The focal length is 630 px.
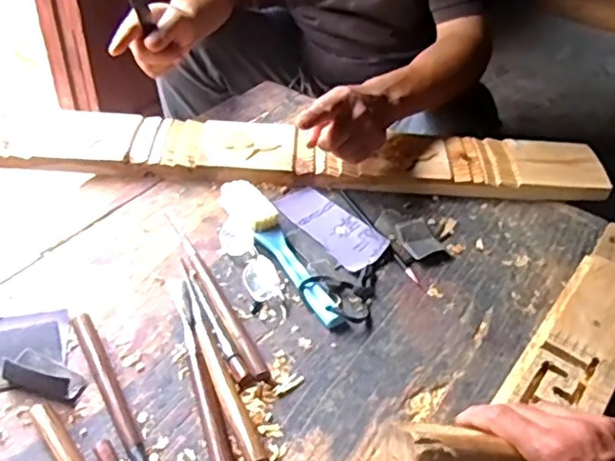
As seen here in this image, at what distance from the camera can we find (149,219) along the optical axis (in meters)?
0.730

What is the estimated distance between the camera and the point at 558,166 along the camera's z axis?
2.597 ft

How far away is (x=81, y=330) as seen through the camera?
1.918 ft

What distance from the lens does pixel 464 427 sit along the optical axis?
1.523ft

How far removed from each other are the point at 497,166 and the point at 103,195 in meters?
0.492

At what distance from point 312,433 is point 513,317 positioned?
25.2cm

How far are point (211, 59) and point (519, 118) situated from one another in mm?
1093

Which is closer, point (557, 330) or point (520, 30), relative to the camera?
point (557, 330)

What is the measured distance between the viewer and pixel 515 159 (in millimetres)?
805

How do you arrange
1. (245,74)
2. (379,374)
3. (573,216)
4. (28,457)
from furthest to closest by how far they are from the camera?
(245,74)
(573,216)
(379,374)
(28,457)

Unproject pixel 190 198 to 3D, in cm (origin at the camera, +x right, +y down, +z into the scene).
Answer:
(-14.2, -3.9, 76.5)

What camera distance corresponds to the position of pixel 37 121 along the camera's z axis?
0.818 m

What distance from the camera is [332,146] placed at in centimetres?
71.3

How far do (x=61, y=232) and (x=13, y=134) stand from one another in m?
0.169

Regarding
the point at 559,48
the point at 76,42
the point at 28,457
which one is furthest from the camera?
the point at 559,48

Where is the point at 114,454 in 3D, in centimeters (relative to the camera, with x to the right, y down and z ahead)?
(-15.4, 18.0, 50.7)

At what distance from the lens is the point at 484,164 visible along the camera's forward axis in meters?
0.796

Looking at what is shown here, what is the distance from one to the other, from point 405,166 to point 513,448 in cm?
44.7

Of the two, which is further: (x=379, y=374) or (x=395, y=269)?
(x=395, y=269)

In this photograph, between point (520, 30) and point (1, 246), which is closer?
point (1, 246)

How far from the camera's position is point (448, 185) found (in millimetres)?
776

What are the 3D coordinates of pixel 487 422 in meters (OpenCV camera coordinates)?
(0.129, 0.138, 0.444)

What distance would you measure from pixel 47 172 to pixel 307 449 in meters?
0.487
